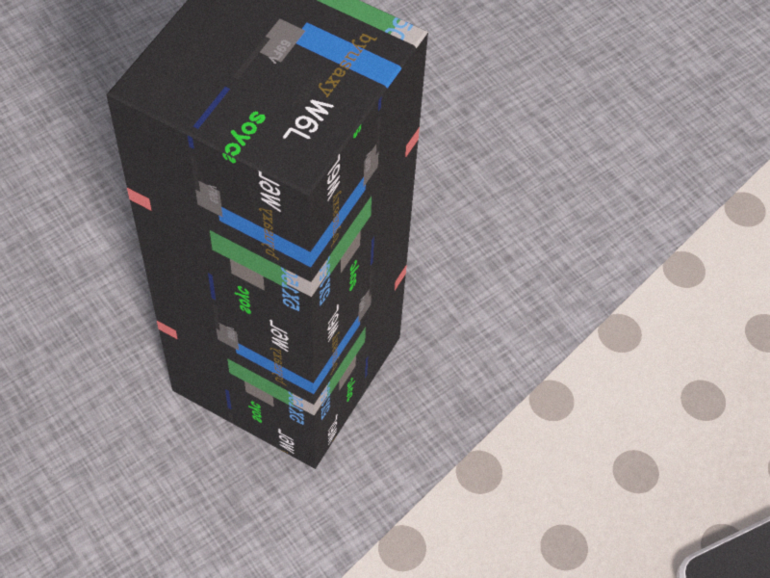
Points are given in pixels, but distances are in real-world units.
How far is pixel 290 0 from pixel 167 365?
7.46 inches

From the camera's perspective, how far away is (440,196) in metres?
0.643

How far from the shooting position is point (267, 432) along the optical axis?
0.567 metres

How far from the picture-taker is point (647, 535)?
563 mm

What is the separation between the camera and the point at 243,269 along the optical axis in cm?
45.8

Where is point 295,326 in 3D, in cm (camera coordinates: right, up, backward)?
(-3.0, -1.3, -47.2)

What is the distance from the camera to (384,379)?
1.950 feet

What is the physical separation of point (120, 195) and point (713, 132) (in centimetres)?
28.3

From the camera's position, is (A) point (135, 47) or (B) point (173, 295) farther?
(A) point (135, 47)

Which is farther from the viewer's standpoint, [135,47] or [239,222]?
[135,47]

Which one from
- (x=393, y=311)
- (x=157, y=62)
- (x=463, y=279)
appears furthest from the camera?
(x=463, y=279)

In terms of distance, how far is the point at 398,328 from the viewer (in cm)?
59.3

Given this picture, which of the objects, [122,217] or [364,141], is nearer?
[364,141]

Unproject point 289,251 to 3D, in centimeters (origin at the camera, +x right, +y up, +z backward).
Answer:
(-3.0, 1.2, -43.1)

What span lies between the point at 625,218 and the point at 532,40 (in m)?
0.111

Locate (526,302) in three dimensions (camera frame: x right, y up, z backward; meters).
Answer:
(0.063, -0.006, -0.616)

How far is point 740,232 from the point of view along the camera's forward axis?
25.12 inches

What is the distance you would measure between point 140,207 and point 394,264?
11.1 centimetres

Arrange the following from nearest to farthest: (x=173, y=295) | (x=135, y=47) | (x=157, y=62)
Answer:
(x=157, y=62)
(x=173, y=295)
(x=135, y=47)

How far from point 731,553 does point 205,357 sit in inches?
8.74

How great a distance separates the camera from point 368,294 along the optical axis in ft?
1.690

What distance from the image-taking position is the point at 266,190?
0.408 metres

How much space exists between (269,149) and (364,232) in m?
0.074
